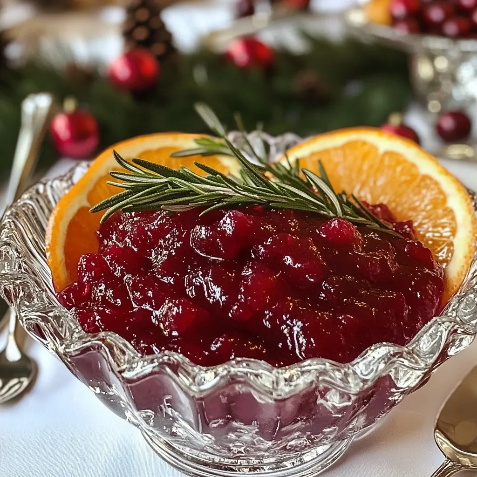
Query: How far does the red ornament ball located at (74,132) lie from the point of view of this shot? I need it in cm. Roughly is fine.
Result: 41 centimetres
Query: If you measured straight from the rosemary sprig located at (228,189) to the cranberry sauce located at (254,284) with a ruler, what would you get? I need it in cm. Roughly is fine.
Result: 4 centimetres
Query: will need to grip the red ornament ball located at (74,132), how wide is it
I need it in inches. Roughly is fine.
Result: 1 inch
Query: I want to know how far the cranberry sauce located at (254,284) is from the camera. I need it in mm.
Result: 262 millimetres
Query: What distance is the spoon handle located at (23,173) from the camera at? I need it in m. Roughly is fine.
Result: 0.39 metres
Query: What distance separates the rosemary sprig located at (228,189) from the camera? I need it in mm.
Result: 287 millimetres
